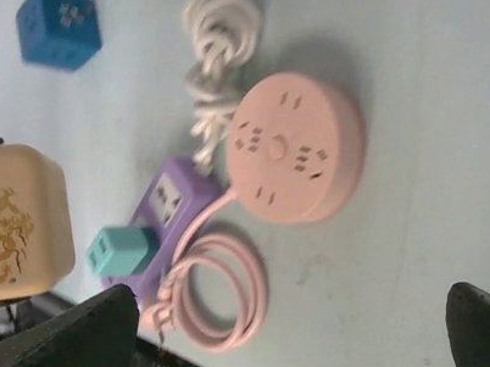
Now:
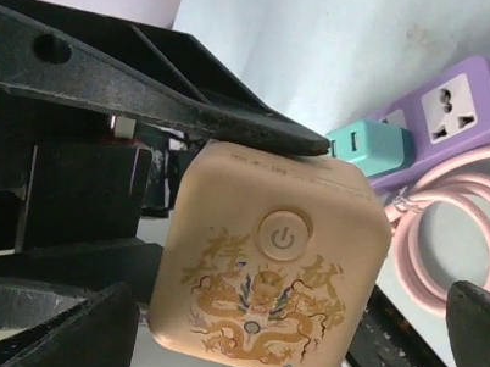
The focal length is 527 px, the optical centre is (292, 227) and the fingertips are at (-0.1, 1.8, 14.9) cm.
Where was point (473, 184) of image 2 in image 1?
[205, 243]
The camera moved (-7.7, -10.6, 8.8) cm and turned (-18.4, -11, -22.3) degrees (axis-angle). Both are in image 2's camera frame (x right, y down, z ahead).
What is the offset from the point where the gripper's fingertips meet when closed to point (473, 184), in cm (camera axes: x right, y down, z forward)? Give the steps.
Match in image 1: (205, 243)
Lens distortion: small
With the camera's turn undone = (205, 243) rotated by (18.4, 11, 22.3) degrees = (338, 58)
Disparity in x = 338 - 473 = -135 px
Pixels from centre = 338 - 292 = 46 px
Depth = (focal length × move right - pixels from centre × move ahead) / disparity = (527 × (-7.7) - 46 × 8.8) / (-135) = (-4057.9 - 404.8) / (-135) = -4462.7 / (-135) = 33.1 cm
Right of the camera = (x - centre x) × depth / focal length = (473 - 292) × 33.1 / 527 = 11.4 cm
Down from the camera = (y - centre y) × depth / focal length = (184 - 227) × 33.1 / 527 = -2.7 cm
From the fingertips = (right, down, depth) - fingertips = (11.4, -2.7, 33.1) - (-0.1, 1.8, 14.9) = (11.5, -4.5, 18.2) cm
Between the fingers? no
